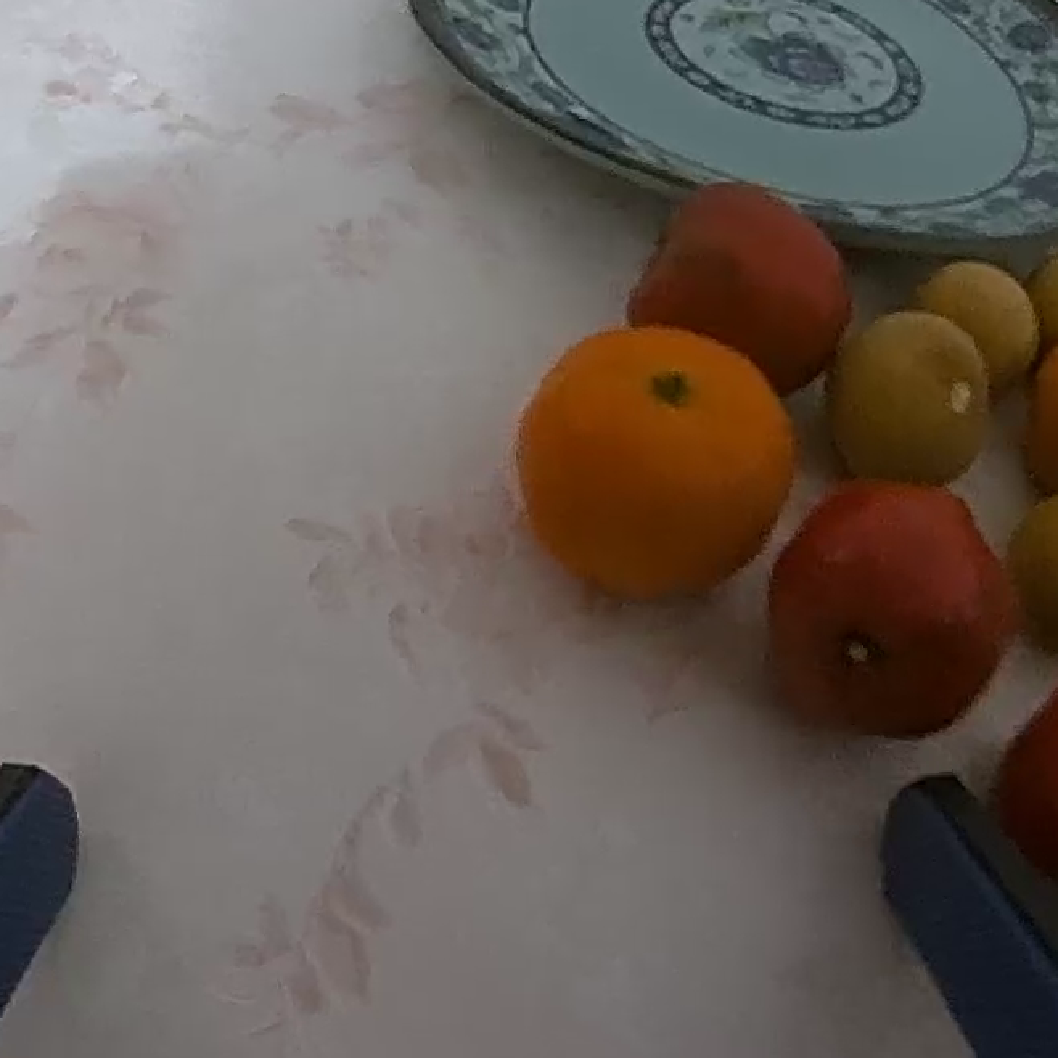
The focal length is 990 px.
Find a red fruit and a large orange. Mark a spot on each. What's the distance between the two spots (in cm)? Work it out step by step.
Red fruit: at (885, 605), depth: about 10.3 cm
Large orange: at (653, 452), depth: about 11.3 cm
Difference across the image: about 3.0 cm
Depth difference = 11.3 - 10.3 = 1.0 cm
Straight-line distance = sqrt(difference across the image^2 + depth difference^2) = sqrt(3.0^2 + 1.0^2) = 3.2 cm
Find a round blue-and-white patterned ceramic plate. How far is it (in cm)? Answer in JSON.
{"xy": [679, 16], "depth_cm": 21.3}
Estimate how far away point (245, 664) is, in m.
0.126
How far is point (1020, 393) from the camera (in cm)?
15.2
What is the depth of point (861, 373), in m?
0.131
